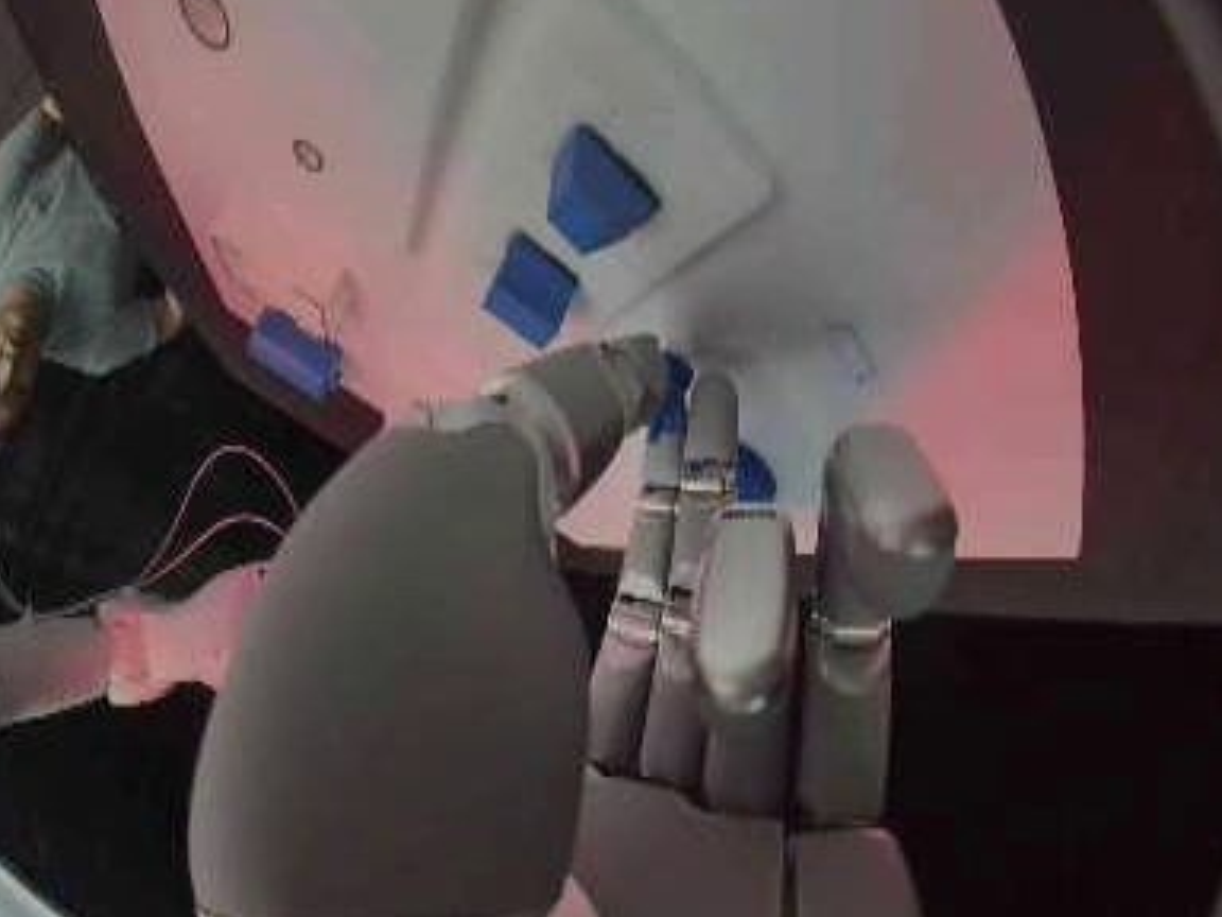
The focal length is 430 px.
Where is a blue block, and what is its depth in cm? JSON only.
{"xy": [533, 291], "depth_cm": 11.2}
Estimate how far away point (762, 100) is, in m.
0.063
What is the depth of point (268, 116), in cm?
9.8
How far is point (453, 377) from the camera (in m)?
0.230
